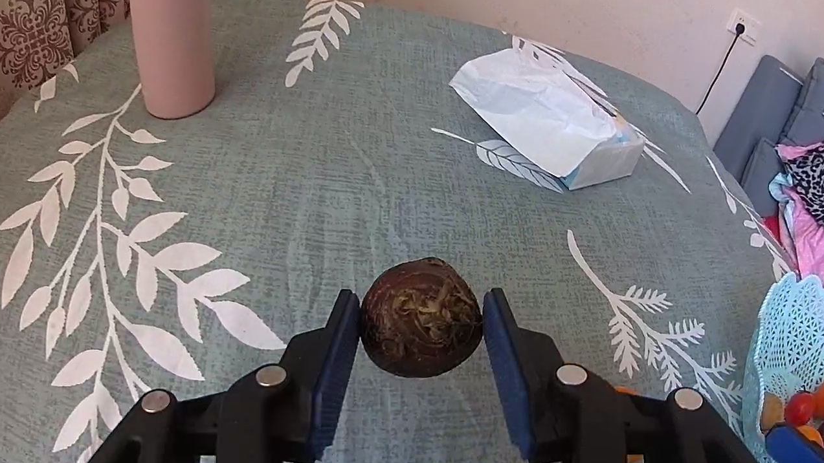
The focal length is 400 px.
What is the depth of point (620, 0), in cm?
93.5
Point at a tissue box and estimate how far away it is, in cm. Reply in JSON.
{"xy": [555, 124], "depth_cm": 28.1}
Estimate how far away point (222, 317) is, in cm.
17.3
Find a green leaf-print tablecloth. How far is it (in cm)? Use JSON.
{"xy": [270, 198], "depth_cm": 23.2}
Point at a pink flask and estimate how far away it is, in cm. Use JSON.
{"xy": [169, 14], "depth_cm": 21.7}
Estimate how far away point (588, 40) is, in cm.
102.3
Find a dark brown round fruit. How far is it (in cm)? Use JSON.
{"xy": [421, 326], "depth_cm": 11.5}
